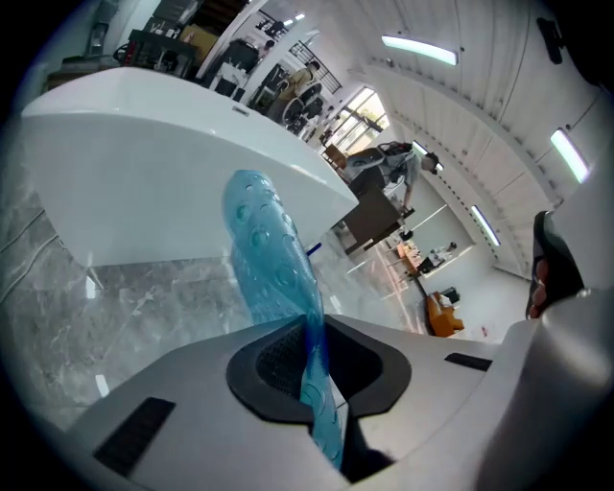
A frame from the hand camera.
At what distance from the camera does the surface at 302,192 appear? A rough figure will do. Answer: 57 centimetres.
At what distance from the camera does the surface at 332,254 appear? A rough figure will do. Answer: 149 centimetres.
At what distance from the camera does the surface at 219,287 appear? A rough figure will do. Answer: 59 centimetres.
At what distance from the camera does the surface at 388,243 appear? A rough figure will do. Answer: 424 centimetres.
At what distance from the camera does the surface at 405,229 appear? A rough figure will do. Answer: 468 centimetres.
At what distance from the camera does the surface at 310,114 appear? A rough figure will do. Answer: 318 centimetres.
